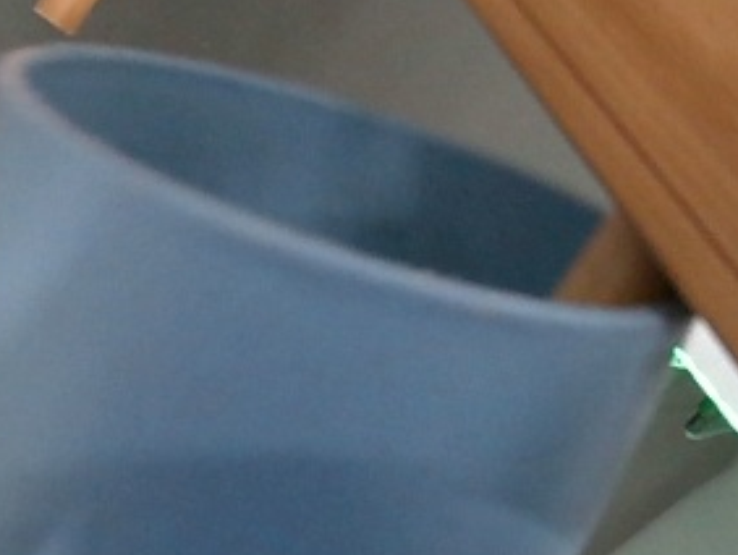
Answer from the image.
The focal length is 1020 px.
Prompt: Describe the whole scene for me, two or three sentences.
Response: A blue, open-topped cup-like container fills most of the frame, tilted and slightly blurry. A brown, wood-like piece comes in from the upper right and meets the rim, with a small orange-brown tip at the upper left. The background is plain grey, with a bit of white and bright green at the right edge.

Prompt: Would the spot at pixel 386,51 be farther from the viewpoint than the spot at pixel 158,284? Write 1 for yes and 0 for no.
Response: 1

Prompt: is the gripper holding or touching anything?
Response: Looks like the blue cup's rim

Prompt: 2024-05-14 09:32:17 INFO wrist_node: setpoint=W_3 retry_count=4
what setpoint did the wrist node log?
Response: W_3

Prompt: What's the camera's distance to the cup seen at 260,464? Reply in plain English.
Response: Roughly 0.084 meters from the viewpoint.

Prompt: Tell me the distance between the spot at pixel 658,53 and the cup seen at 260,464. Reply in plain English.
Response: Close to 0.057 meters.

Prompt: Relative to the camera, is the spot at pixel 336,346 nearer than the spot at pixel 600,51? Write 1 for yes and 0 for no.
Response: 1

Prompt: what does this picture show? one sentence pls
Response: A close-up of a blue cup-like container with a brown, wood-like piece at the right side of its rim, against a grey background.

